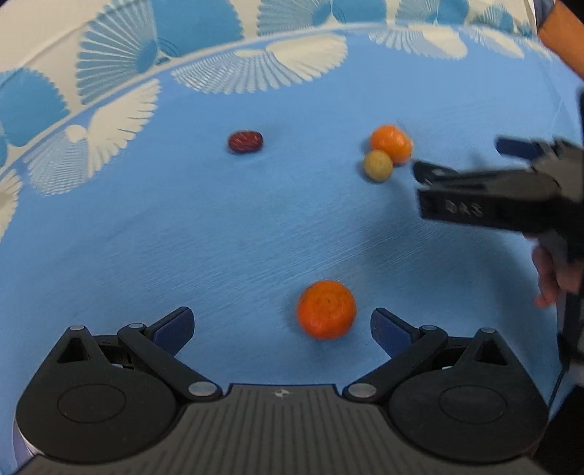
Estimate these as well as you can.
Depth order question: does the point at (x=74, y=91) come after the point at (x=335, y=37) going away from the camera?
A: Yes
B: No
B
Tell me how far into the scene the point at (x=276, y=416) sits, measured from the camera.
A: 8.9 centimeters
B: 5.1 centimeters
B
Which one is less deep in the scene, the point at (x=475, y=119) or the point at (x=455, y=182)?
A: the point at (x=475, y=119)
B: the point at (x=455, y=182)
B
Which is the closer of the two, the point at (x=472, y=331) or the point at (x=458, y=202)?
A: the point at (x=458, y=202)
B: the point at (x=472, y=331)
A
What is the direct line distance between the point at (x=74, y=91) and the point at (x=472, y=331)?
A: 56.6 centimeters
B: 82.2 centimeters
A
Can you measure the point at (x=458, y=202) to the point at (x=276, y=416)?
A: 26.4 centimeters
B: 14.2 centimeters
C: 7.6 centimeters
B
